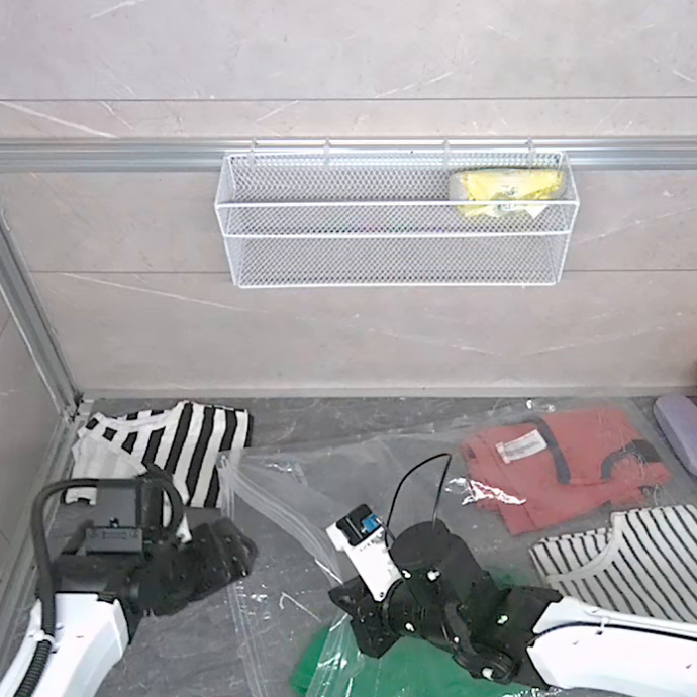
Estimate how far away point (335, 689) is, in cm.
81.8
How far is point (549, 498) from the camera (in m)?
1.069
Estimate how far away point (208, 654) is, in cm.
94.6
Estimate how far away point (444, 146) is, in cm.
92.1
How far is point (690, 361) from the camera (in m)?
1.209
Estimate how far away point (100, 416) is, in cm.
118.7
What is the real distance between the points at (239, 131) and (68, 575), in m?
0.614
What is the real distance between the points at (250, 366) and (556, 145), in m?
0.587
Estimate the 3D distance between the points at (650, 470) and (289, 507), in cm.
55.3
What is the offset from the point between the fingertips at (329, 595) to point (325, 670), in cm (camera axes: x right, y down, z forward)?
-0.4, 8.4, -0.3
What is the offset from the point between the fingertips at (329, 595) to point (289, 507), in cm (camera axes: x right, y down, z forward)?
-5.3, -9.6, 5.5
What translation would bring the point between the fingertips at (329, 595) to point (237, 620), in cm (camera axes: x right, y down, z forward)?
-13.0, 5.8, 13.0
